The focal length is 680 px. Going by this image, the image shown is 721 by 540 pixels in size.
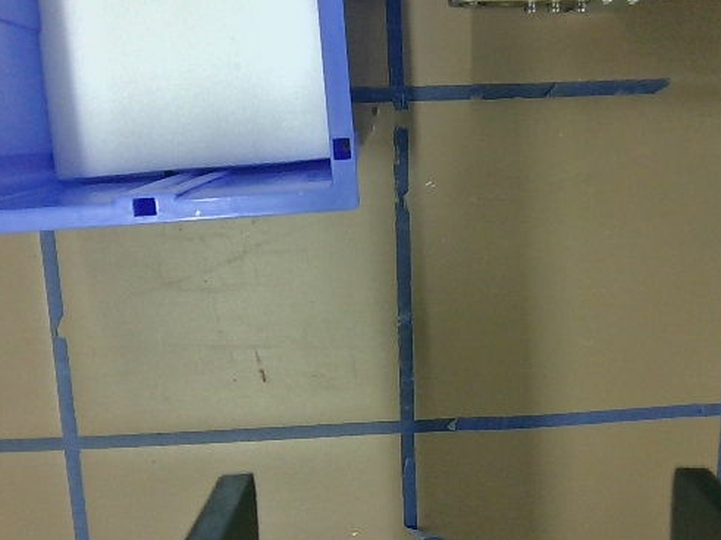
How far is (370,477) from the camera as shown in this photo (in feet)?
1.690

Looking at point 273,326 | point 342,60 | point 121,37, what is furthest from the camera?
point 273,326

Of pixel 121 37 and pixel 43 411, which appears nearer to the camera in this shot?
pixel 121 37

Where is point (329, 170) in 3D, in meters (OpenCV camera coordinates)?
(-0.019, -0.062, 0.424)

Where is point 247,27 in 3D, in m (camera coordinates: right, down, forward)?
(-0.070, -0.150, 0.420)

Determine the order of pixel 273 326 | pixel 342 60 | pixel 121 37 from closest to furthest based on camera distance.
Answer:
pixel 342 60 → pixel 121 37 → pixel 273 326

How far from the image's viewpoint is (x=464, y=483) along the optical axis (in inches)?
20.25

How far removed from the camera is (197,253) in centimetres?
47.6

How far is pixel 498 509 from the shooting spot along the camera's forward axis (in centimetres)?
51.9

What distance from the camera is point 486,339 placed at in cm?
48.6

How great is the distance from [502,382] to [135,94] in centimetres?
31.7

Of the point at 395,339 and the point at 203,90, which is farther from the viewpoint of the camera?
the point at 395,339

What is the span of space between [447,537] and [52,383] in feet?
1.023

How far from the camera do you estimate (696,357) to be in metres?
0.486

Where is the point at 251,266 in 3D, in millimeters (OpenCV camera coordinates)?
(-75, -3, 477)

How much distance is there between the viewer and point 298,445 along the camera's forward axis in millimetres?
510

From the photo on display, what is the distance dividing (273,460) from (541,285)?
23.4 centimetres

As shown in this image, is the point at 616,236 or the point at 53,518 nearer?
the point at 616,236

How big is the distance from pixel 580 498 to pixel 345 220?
278 mm

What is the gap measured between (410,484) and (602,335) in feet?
0.595

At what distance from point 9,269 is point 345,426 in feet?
0.843

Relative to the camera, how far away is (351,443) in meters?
0.508

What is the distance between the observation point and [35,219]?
0.350 m
